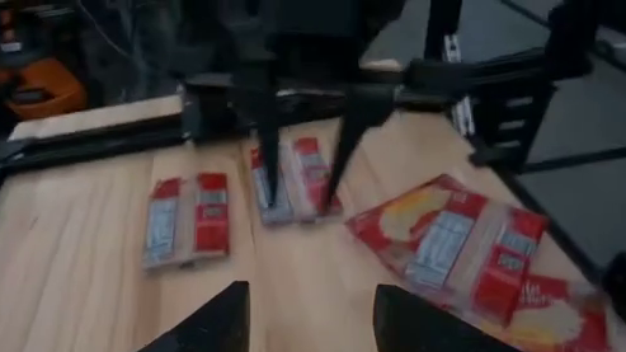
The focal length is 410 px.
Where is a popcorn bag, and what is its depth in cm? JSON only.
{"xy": [189, 223], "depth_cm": 52.2}
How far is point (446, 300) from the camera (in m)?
0.387
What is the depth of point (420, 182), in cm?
55.5
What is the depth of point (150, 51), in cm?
291.7
